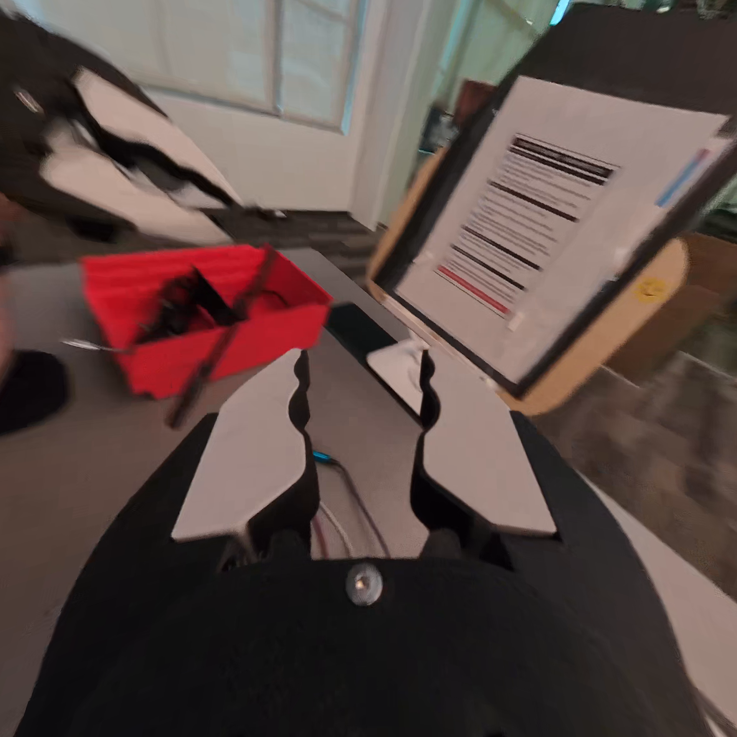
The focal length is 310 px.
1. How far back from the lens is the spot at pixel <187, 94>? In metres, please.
2.178
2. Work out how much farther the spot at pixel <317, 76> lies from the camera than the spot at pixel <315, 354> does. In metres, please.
2.050
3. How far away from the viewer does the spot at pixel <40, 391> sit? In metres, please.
0.365
